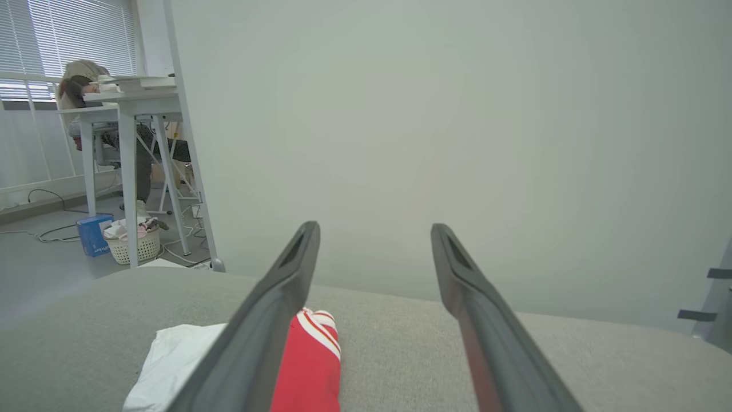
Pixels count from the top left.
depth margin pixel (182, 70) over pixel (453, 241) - 60.5 cm
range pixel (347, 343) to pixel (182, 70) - 76.3 cm
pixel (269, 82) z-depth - 63.1 cm
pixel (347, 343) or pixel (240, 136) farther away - pixel (240, 136)
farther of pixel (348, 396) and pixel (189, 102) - pixel (189, 102)
